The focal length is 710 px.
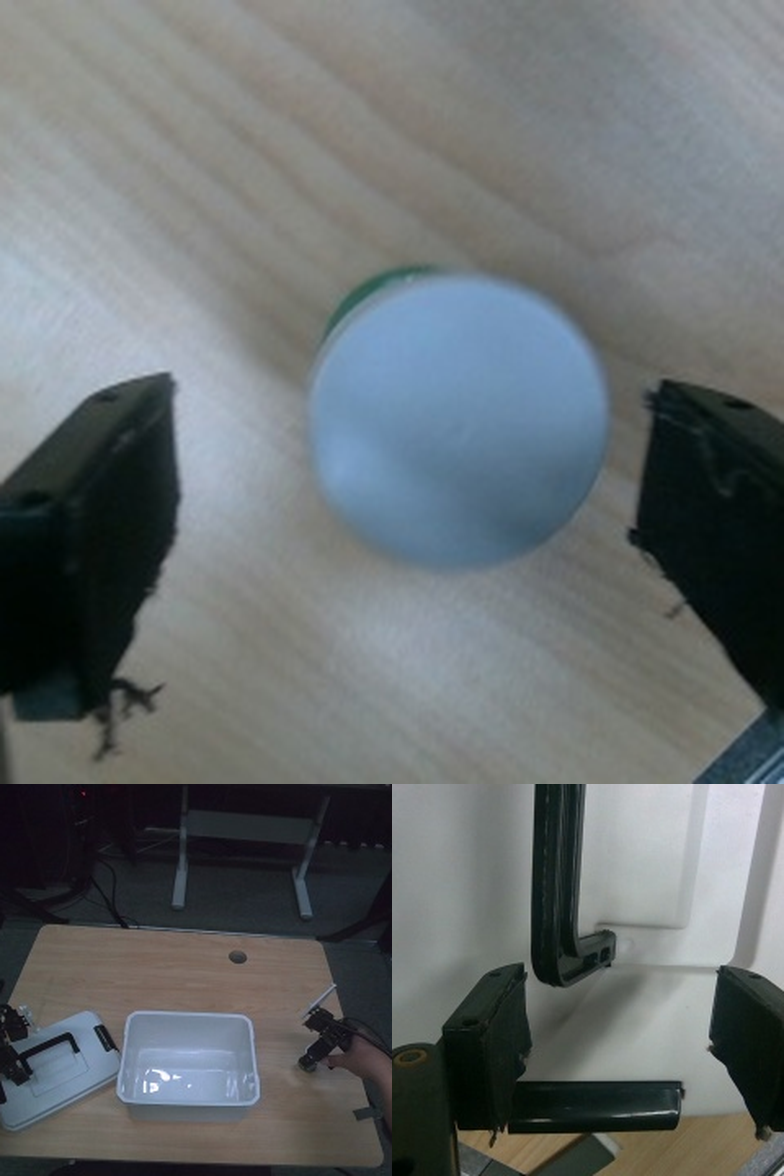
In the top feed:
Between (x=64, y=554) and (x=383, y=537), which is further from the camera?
(x=383, y=537)

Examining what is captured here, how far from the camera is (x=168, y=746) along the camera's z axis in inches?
6.40

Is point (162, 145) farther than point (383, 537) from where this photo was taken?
Yes

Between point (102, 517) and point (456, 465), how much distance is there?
46 millimetres

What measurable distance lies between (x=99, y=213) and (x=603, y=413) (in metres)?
0.103

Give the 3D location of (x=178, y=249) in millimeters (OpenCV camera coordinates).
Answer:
(-43, -29, 140)

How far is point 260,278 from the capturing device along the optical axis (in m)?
0.143

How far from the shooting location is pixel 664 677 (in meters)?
0.169

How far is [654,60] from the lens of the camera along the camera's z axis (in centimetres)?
14.0

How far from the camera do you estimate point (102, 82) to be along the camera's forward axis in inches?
5.22

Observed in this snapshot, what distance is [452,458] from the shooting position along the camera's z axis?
3.82 inches

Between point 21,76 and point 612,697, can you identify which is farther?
point 612,697

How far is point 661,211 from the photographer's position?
0.146 metres

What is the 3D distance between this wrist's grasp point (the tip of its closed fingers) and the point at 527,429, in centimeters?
2.4

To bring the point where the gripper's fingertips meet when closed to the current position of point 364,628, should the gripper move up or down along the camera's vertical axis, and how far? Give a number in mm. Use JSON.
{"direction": "down", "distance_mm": 47}

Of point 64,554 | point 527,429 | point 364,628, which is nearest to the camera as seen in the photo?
point 64,554

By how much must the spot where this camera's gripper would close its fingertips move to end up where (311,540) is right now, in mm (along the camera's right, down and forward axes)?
(-18, 26, 43)

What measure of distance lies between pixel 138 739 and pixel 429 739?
0.068 meters

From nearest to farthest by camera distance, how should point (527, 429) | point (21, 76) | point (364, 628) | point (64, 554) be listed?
point (64, 554)
point (527, 429)
point (21, 76)
point (364, 628)

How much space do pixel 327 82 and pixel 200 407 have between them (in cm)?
7.0

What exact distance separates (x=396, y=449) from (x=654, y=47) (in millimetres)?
99

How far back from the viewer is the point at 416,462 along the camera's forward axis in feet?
0.318

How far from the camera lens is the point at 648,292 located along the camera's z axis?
150mm

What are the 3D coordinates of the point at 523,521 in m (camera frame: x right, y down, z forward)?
(0.018, 0.018, 0.099)

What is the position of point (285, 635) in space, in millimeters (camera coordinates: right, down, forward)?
(-24, 55, 159)

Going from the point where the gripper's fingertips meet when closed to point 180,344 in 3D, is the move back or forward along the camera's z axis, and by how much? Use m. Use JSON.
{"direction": "forward", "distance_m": 0.032}

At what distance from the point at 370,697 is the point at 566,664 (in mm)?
46
